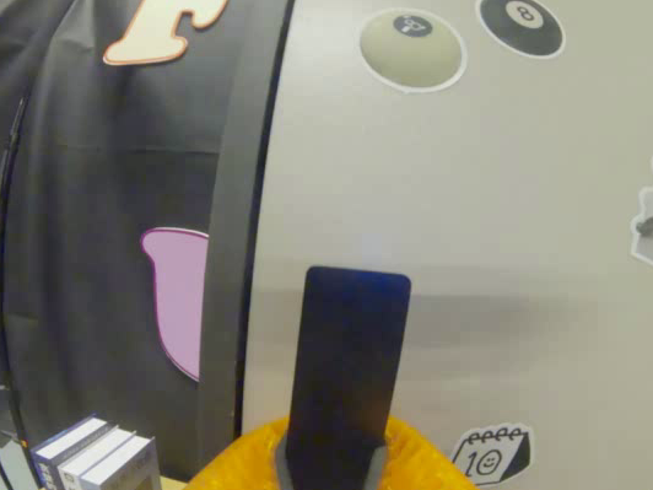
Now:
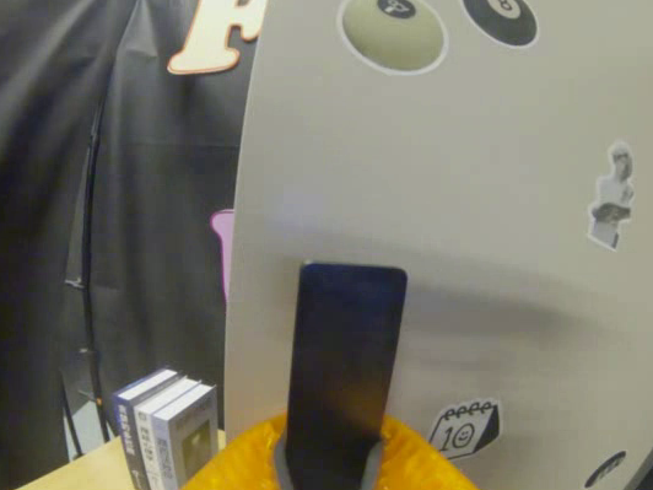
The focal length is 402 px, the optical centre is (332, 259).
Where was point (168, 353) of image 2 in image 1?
[96, 395]
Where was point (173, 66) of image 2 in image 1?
[110, 57]
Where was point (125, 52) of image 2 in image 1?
[60, 41]
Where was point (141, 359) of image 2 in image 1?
[65, 401]
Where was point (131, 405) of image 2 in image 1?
[54, 465]
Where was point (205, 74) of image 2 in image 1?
[145, 65]
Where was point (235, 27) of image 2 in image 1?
[185, 14]
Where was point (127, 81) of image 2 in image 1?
[57, 74]
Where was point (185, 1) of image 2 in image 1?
out of view
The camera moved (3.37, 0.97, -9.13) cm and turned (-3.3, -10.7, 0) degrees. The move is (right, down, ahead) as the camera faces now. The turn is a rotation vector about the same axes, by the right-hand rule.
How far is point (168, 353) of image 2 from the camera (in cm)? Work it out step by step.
Match in image 1: (96, 395)
Lens distortion: too large to triangulate
Depth: about 68.3 cm
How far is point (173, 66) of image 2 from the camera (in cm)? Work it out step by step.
Match in image 1: (110, 57)
Lens distortion: too large to triangulate
Depth: about 62.9 cm
